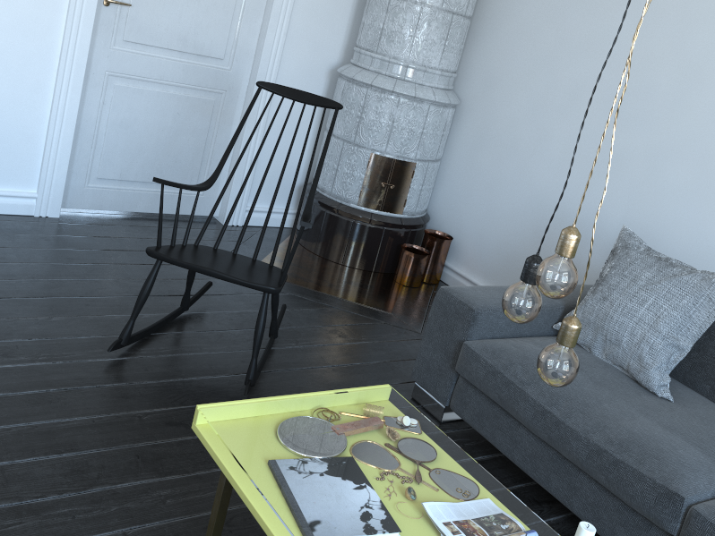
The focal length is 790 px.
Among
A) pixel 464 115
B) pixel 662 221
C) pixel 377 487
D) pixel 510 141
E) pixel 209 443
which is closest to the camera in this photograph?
pixel 209 443

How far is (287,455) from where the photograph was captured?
1103cm

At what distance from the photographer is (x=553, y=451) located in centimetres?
260

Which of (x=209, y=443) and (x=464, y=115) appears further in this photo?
(x=464, y=115)

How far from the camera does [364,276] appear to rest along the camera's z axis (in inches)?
173

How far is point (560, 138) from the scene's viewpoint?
399 centimetres

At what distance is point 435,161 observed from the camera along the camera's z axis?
449 centimetres

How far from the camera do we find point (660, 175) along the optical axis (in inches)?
139

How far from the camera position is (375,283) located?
4342mm

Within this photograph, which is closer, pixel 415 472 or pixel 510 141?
pixel 510 141

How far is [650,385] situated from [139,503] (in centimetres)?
172

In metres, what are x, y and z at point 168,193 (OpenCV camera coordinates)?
(-1.06, -0.42, 4.45)

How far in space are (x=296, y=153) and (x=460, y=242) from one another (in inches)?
44.4

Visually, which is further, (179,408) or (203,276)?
(203,276)

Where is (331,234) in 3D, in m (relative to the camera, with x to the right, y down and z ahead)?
(-0.15, -0.19, 4.47)

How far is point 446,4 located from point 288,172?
1385 mm

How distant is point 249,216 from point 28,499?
147 cm

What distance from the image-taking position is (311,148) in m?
4.79

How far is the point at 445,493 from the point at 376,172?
831 cm

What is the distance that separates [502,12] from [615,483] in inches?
112

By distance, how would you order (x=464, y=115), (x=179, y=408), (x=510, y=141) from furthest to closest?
1. (x=464, y=115)
2. (x=510, y=141)
3. (x=179, y=408)

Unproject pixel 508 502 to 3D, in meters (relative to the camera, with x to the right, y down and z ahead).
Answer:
(2.29, 3.53, 12.27)

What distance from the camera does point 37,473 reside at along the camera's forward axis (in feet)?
7.30
